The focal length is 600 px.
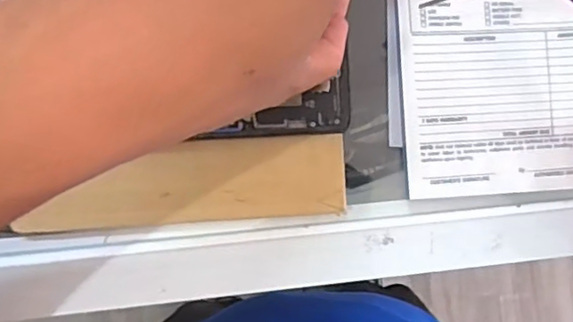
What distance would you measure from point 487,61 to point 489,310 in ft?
3.857

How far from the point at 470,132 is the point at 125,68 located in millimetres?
176

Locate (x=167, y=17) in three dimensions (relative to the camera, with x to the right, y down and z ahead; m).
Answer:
(-0.035, -0.043, 0.189)

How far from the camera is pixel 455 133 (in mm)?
293

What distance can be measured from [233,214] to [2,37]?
15.2 cm

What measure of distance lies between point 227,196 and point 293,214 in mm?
34

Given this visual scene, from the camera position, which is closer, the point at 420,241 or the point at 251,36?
the point at 251,36

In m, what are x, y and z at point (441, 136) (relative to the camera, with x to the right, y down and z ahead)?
(0.078, -0.012, 0.293)

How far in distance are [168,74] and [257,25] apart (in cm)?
3.3

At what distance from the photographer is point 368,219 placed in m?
0.300

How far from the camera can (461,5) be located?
0.971 ft

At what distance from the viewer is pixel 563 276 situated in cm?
133.5

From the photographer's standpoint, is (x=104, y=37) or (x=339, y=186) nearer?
(x=104, y=37)

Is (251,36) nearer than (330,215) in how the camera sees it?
Yes

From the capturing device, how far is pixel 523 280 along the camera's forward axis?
1339 mm

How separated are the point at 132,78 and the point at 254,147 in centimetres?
11.6

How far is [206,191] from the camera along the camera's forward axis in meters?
0.303

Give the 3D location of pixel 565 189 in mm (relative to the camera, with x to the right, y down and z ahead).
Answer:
(145, 14, 293)

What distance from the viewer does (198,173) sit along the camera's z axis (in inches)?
11.77

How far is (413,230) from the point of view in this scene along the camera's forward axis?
298mm

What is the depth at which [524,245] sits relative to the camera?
0.294 metres
